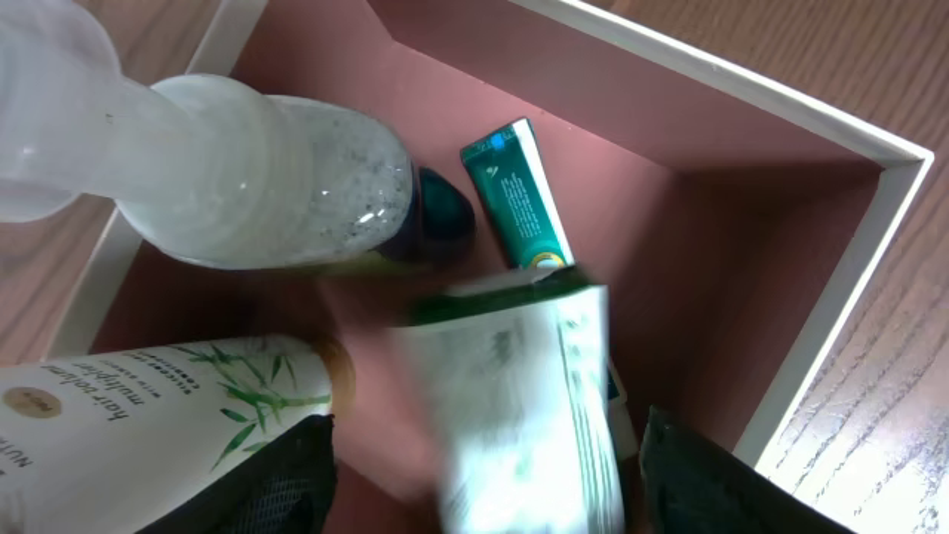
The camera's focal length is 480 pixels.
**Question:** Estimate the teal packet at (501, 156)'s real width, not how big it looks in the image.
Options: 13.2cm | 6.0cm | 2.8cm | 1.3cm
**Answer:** 2.8cm

